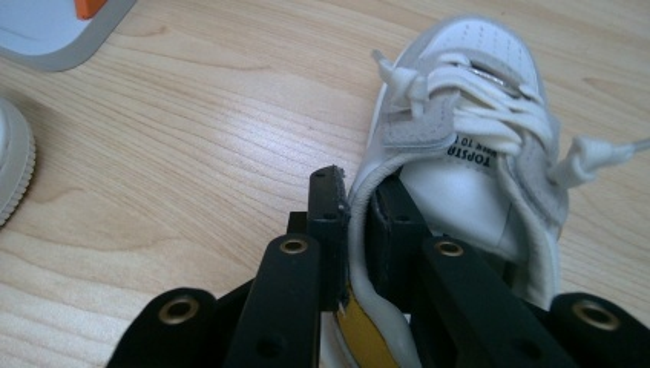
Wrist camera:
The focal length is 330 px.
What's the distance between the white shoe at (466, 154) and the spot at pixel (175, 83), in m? 0.147 metres
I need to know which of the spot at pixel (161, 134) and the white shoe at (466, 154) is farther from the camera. The spot at pixel (161, 134)
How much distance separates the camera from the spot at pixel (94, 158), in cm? 15.6 centimetres
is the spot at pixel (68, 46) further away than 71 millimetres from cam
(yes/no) Yes
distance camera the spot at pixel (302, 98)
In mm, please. 167 millimetres
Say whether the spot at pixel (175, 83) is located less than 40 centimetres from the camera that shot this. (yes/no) Yes
